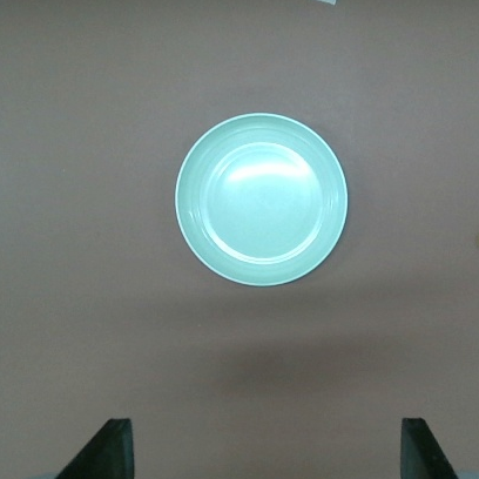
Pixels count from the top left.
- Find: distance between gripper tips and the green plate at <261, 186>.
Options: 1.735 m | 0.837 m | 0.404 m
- 0.404 m
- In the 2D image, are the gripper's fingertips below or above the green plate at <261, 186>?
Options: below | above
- below
